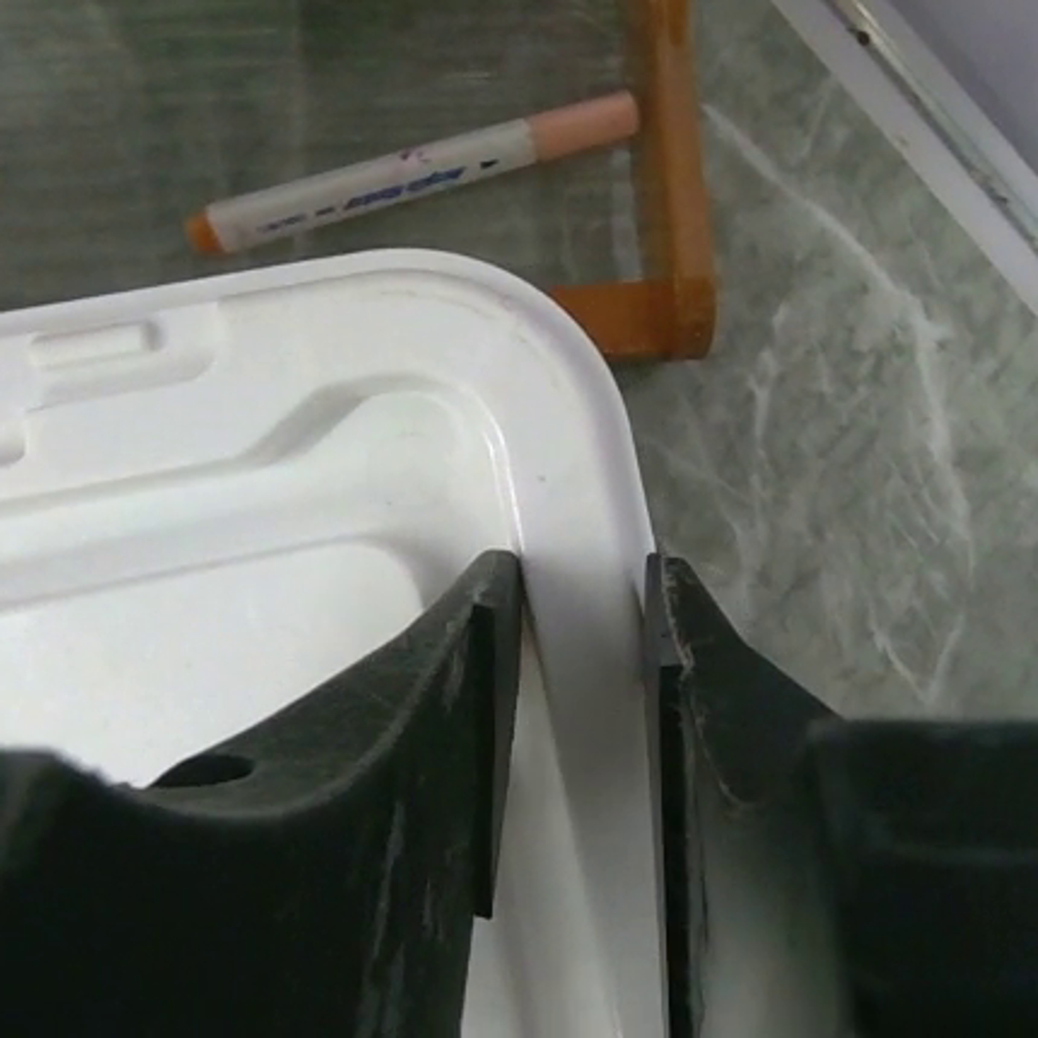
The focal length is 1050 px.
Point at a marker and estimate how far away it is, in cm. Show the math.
Pixel: (411, 172)
Opposite edges: (189, 237), (635, 112)
Size in the image = sqrt((635 - 189)^2 + (237 - 112)^2) = 463 px
Real size ≈ 12.3 cm
Distance = focal length * real size / size in the image = 1050 * 12.3 / 463 = 27.9 cm
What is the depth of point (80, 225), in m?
0.29
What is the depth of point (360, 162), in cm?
28.0
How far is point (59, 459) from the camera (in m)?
0.14
